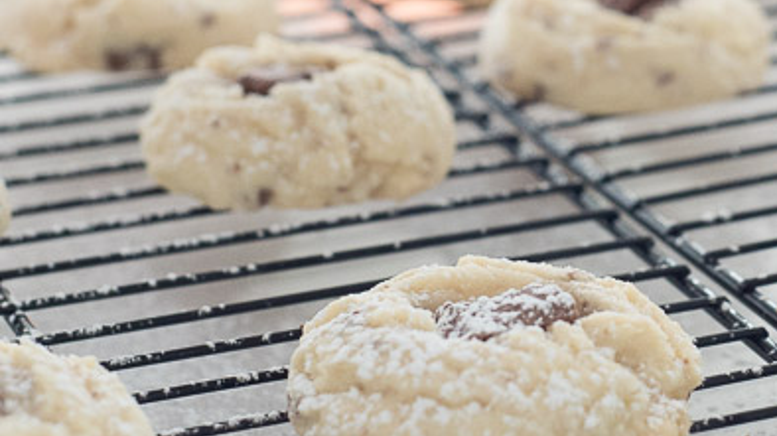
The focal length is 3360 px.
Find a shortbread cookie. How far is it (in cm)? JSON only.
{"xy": [490, 375], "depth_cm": 47.3}
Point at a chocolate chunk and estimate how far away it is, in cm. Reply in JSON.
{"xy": [507, 310], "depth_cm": 49.0}
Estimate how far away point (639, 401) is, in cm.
47.3
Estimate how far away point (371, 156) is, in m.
0.56
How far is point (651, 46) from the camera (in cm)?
60.5
